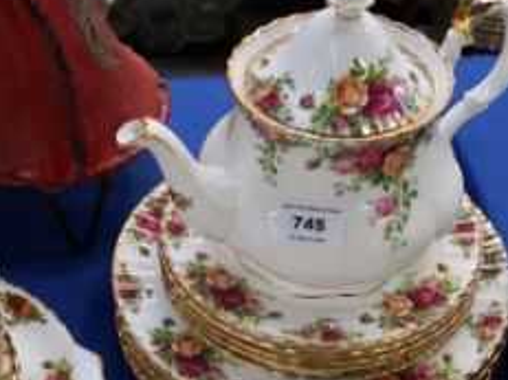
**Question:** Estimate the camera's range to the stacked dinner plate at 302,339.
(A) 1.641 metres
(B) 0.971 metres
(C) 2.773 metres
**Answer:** B

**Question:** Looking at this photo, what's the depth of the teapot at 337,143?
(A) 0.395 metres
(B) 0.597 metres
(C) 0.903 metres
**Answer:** C

